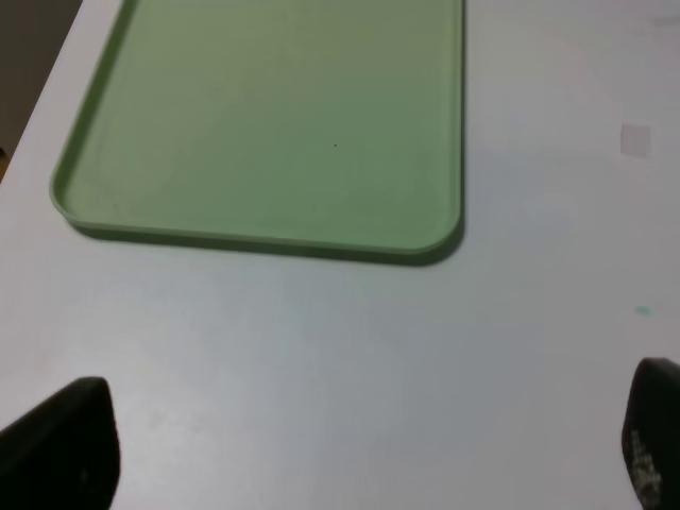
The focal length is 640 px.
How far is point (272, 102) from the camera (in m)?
0.457
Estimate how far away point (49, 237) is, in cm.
40.6
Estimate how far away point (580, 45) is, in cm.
48.5
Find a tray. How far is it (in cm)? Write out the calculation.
Pixel: (279, 126)
Edges: (71, 131), (461, 131)
Size in pixels = 461 − 71 = 390 px
Physical size ≈ 26.5 cm
Depth = focal length × physical size ÷ size in pixels = 640 × 26.5 ÷ 390 = 43.5 cm
